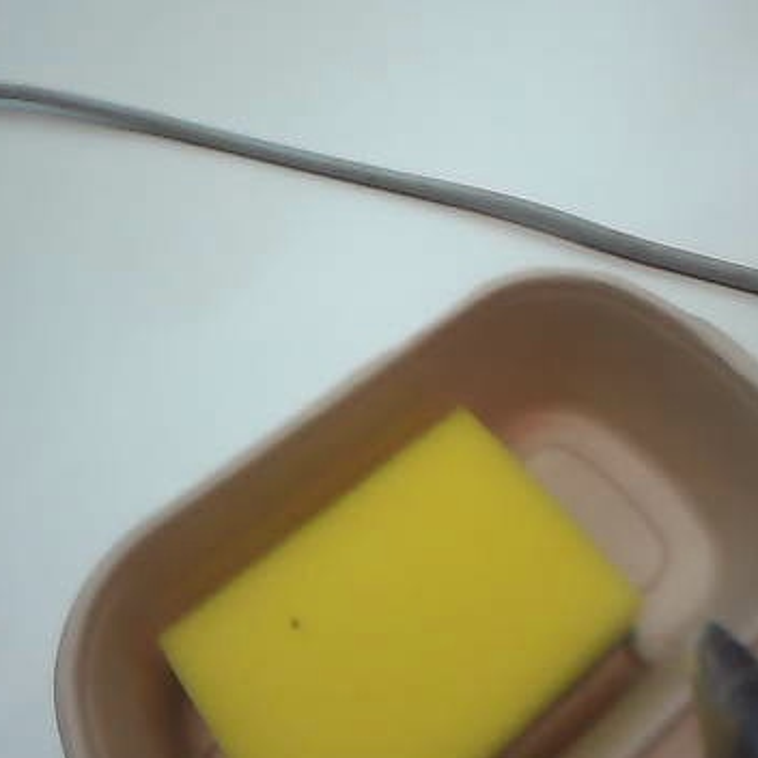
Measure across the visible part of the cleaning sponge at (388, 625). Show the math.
Physical span ≈ 7.2 cm
Edge pixels: (310, 522), (488, 757)
Apparent span = √((488 − 310)² + (757 − 522)²) = 295 px
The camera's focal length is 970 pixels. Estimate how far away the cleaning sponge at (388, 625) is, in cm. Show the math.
Distance = focal length × physical span ÷ apparent span = 970 × 7.2 ÷ 295 = 23.7 cm
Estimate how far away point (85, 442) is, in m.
0.324
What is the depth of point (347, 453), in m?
0.274
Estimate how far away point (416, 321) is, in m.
0.340
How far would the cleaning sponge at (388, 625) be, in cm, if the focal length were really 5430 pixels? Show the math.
Distance = focal length × physical span ÷ apparent span = 5430 × 7.2 ÷ 295 = 132.5 cm
